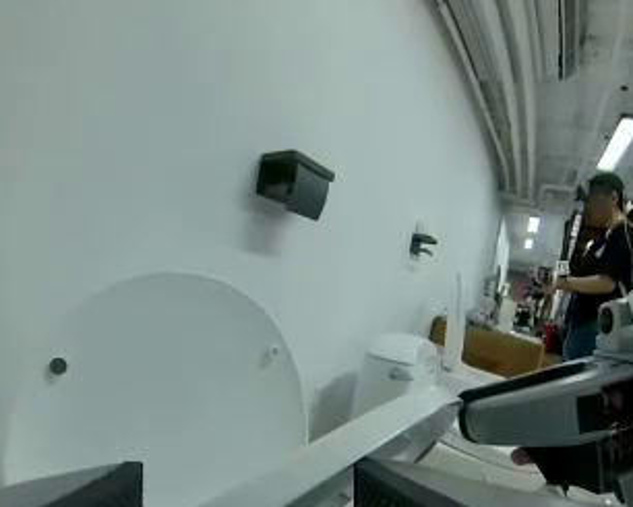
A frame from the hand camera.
> Camera distance of pixel (234,239)? Use mm. Format: JSON
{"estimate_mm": 708}
> please estimate depth for the black box at (296,181)
Use mm. Format: JSON
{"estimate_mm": 710}
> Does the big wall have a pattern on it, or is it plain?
Plain, smooth white
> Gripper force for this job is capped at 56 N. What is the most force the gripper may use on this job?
The gripper may use at most 56 N.
> Could you estimate how far the round lid at (168,375) is from the camera? Use mm. Format: JSON
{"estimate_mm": 282}
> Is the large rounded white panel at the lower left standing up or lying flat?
It is standing up, close to the wall.
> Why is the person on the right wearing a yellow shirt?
The shirt is black, not yellow.
